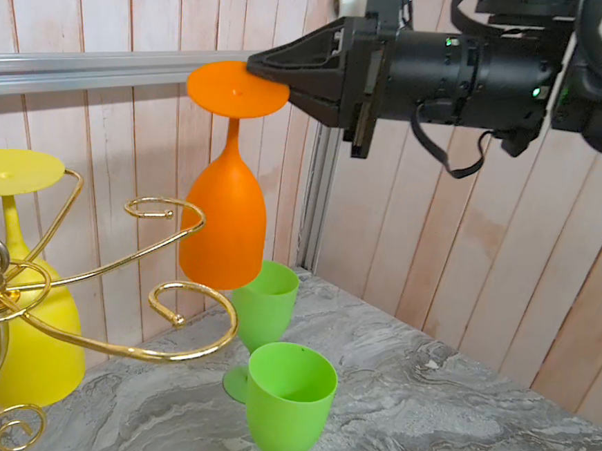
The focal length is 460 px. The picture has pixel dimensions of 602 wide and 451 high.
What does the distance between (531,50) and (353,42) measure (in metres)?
0.11

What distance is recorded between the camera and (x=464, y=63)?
328 millimetres

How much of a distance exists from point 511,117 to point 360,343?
19.11 inches

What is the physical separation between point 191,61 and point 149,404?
0.40m

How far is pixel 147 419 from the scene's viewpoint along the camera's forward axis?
53.2 centimetres

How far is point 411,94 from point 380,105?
0.02 m

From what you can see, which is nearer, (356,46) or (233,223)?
(356,46)

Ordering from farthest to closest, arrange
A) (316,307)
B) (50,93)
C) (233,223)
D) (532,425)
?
(316,307) > (532,425) > (50,93) > (233,223)

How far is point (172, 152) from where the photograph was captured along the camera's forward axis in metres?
0.64

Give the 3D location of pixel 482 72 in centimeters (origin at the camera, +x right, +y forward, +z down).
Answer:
(10.8, 32.5, -8.7)

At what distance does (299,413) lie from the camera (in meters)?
0.39

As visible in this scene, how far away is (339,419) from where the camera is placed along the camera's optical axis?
601mm

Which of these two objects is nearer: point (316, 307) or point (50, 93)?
point (50, 93)

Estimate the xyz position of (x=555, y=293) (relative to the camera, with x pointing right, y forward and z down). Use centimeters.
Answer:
(36.8, 76.6, 10.1)

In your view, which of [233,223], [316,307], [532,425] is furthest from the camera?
[316,307]

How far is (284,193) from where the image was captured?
0.88 m

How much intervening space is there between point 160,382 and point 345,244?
1.542ft

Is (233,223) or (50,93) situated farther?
(50,93)

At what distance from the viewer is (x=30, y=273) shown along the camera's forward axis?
0.23 meters

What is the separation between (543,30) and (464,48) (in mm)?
44

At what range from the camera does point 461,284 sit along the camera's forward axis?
2.753ft

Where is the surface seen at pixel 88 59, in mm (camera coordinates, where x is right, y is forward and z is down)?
(-218, 457, -156)

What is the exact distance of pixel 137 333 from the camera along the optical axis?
2.181 feet
